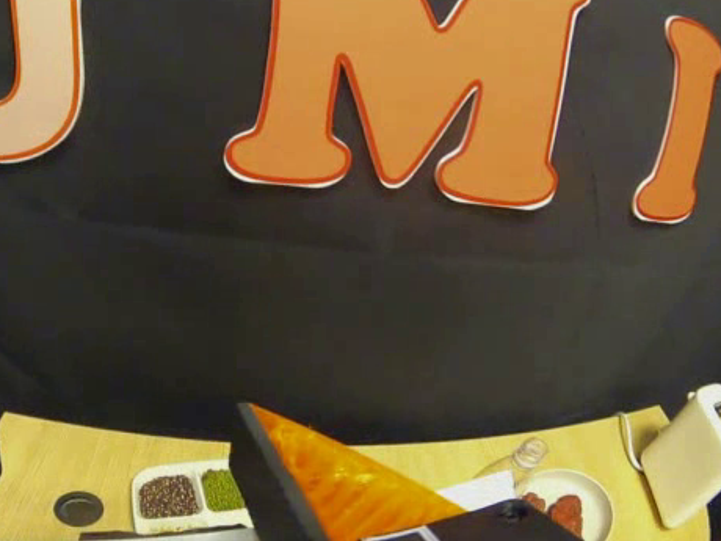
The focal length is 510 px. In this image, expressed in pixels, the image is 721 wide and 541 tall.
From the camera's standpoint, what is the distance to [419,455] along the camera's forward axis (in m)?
0.675

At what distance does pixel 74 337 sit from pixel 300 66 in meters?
0.462

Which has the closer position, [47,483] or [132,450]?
[47,483]

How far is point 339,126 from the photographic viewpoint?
1.477 ft

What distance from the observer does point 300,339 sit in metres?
0.584

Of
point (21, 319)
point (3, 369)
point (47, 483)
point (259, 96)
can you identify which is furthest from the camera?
point (3, 369)

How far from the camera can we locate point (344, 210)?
501 mm

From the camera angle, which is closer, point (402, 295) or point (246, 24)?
point (246, 24)

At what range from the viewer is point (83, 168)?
1.401ft

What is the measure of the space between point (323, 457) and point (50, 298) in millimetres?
533

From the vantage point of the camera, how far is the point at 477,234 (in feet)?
1.818

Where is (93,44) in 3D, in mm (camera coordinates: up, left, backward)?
(233, 220, -358)

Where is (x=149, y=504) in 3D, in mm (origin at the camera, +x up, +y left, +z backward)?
(-305, 200, -477)

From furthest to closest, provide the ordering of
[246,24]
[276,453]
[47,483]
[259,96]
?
[47,483]
[259,96]
[246,24]
[276,453]

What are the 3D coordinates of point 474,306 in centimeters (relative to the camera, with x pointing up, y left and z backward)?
(-5.0, -14.5, -61.1)

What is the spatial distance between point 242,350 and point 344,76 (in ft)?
1.194

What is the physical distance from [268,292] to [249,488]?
41.3cm

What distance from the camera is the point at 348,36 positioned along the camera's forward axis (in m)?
0.404

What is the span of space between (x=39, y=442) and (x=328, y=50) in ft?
2.017

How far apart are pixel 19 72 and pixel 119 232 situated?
0.217 m

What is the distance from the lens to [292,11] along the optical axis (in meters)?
0.380

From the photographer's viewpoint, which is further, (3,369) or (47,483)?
(3,369)

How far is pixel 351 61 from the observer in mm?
417
